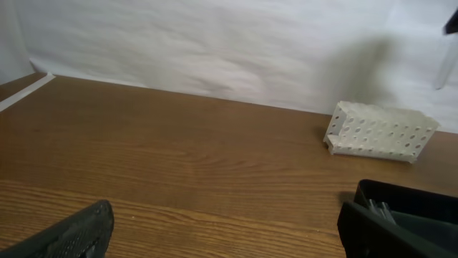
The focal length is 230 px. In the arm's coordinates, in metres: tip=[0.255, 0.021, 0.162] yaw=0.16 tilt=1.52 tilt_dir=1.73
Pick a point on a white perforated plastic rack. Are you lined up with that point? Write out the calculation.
White perforated plastic rack: at (378, 130)
Going straight down, the gripper lands: below the picture
Gap right in the picture ~ 0.297 m
Gap up in the picture ~ 0.322 m
Picture right, in the arm's axes = (cos(yaw), sin(yaw)) = (cos(0.16), sin(0.16)) = (0.987, 0.159)
Picture up, in the arm's axes = (-sin(yaw), cos(yaw)) = (-0.159, 0.987)
Move = gap right * picture right + gap up * picture up = 0.297 * (0.987, 0.159) + 0.322 * (-0.159, 0.987) = (0.242, 0.365) m
Target = tip + move = (0.255, 0.021) + (0.242, 0.365) = (0.497, 0.386) m
Distance to move = sqrt(0.242**2 + 0.365**2) = 0.438 m
Lined up (within 0.02 m)? 0.438 >= 0.02, so no
